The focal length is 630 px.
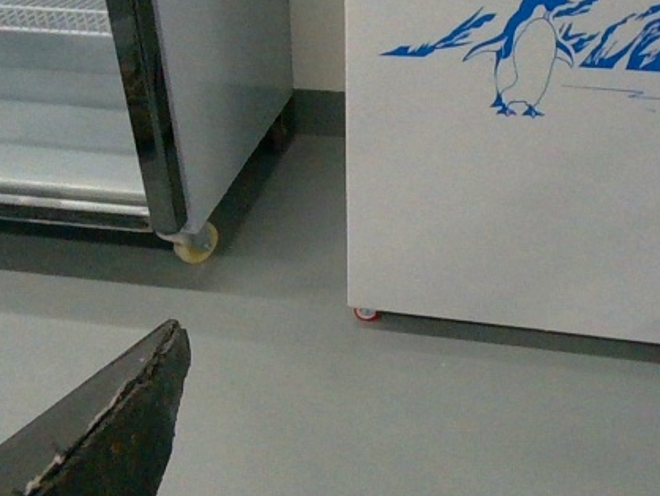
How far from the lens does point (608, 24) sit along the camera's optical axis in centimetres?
53.9

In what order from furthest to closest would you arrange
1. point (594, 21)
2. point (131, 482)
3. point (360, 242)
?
1. point (360, 242)
2. point (594, 21)
3. point (131, 482)

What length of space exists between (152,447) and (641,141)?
0.614 m

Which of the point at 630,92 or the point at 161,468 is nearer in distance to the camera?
the point at 161,468

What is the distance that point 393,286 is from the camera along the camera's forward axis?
2.544ft

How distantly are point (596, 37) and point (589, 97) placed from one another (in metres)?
0.058

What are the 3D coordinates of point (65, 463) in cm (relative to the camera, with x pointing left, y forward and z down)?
(2.9, 7.2, 2.3)

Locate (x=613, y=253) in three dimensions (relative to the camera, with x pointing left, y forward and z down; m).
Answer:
(-0.311, 0.669, 0.006)

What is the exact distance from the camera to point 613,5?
0.529 m

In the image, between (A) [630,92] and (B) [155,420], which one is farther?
(A) [630,92]

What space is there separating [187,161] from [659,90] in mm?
540

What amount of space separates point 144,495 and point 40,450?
0.022 meters

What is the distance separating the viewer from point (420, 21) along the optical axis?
57.6cm

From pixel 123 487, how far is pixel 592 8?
22.65 inches

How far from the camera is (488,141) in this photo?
0.632 m

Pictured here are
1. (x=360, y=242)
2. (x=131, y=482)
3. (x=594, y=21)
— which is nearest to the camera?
(x=131, y=482)

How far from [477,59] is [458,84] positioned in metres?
0.031

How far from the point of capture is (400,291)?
0.777 m

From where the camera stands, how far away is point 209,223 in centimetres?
100.6

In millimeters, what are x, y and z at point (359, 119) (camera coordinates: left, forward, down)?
(-31, 655, -135)

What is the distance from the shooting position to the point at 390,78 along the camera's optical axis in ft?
2.032

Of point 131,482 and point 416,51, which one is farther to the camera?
point 416,51

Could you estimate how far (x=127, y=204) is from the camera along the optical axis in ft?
2.830
